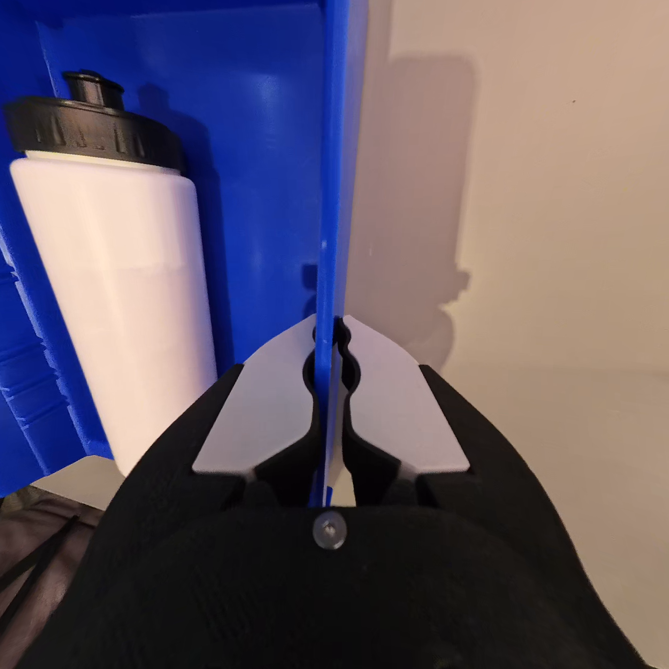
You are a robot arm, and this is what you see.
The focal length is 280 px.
- the surface at x=419, y=330 camera range (mm): 181
- the surface at x=613, y=0 camera distance (mm): 111
- depth to the surface at x=79, y=288 (mm): 132
- the surface at x=395, y=180 camera range (mm): 150
- nearest pick (the surface at x=421, y=21, the surface at x=154, y=78): surface at x=421, y=21
- range the surface at x=154, y=78 to the surface at x=419, y=330 (mm): 203
